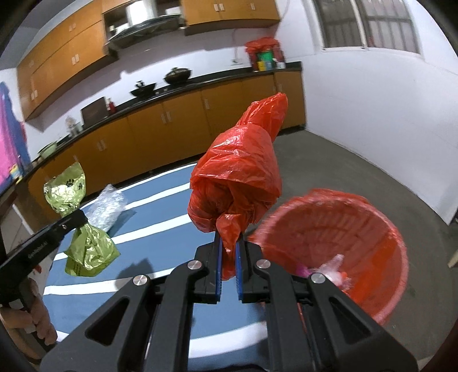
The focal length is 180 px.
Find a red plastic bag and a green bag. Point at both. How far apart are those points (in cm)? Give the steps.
Red plastic bag: pixel (236, 181), depth ≈ 9.5 cm
Green bag: pixel (91, 251), depth ≈ 14.4 cm
Difference in the image plane ≈ 17.6 cm
Depth difference = 14.4 − 9.5 = 4.9 cm
Straight-line distance = √(difference in the image plane² + depth difference²) = √(17.6² + 4.9²) = 18.3 cm
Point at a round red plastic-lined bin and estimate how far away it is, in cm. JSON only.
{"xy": [320, 225], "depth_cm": 34.2}
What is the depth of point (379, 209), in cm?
77.7
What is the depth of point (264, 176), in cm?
10.0
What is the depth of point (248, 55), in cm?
181.5
